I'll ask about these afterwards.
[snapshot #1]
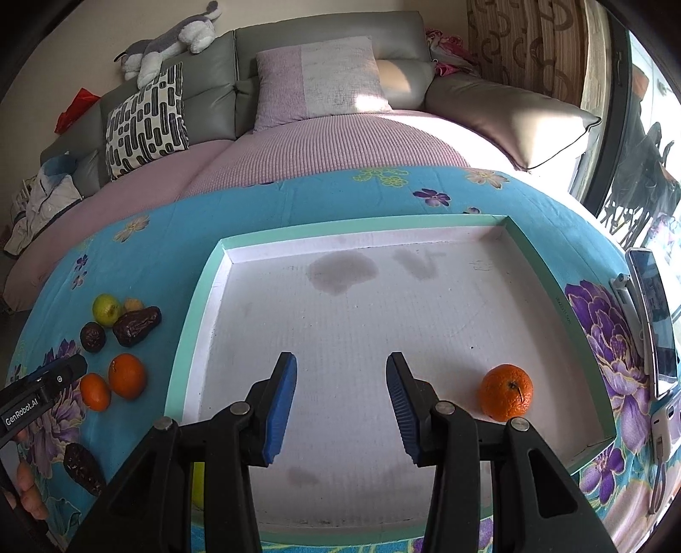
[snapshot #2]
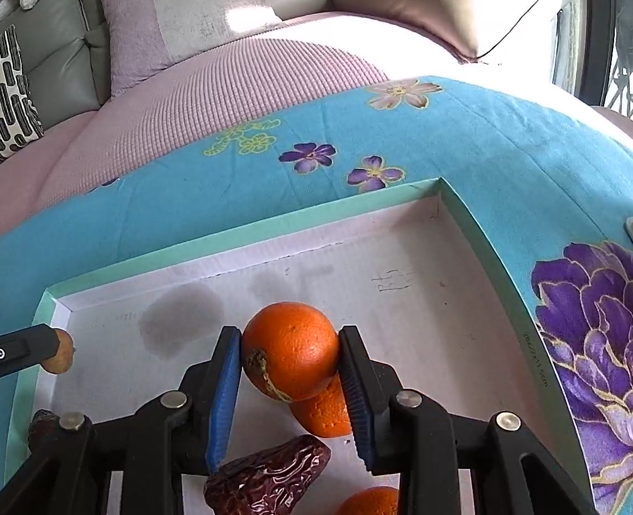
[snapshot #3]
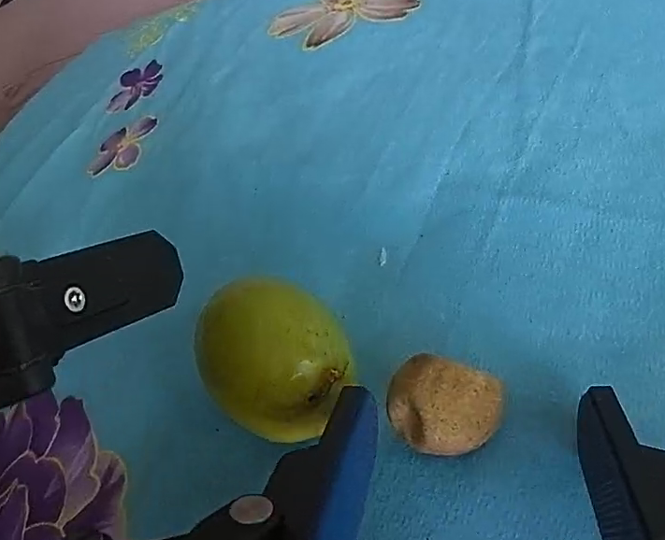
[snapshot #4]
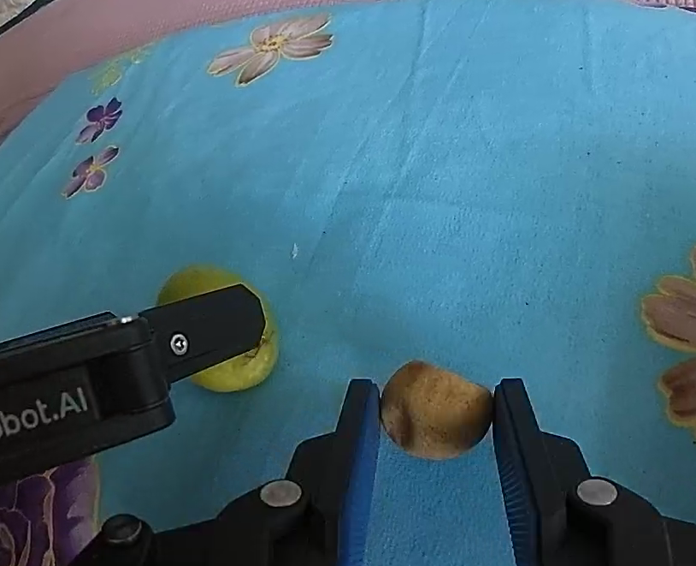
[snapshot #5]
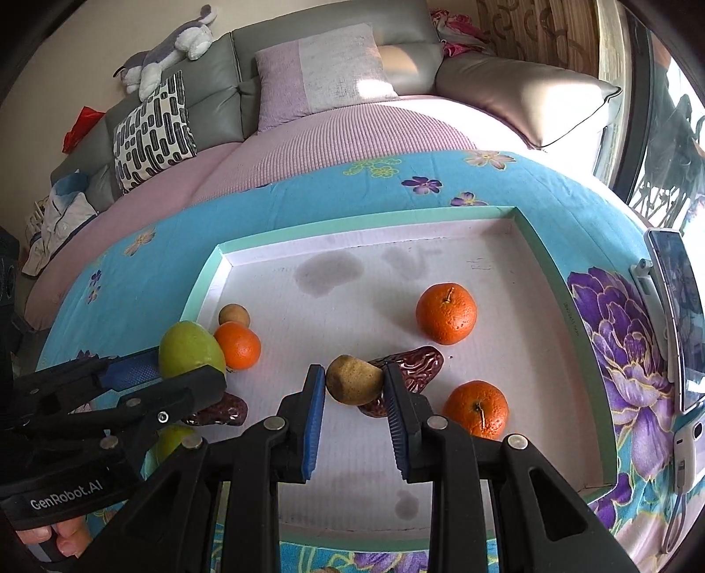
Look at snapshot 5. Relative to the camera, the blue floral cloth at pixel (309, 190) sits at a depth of 32.8 cm.
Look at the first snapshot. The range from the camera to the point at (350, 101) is 58.4 cm.
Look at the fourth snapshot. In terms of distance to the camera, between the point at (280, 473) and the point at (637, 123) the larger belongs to the point at (637, 123).
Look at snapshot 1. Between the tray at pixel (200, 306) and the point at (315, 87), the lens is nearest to the tray at pixel (200, 306).
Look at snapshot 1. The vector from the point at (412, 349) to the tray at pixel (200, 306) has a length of 16.3 cm.
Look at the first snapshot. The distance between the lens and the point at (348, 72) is 55.6 cm.
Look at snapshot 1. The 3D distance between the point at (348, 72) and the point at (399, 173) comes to 51.3 cm.
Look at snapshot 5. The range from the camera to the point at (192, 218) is 36.7 cm.
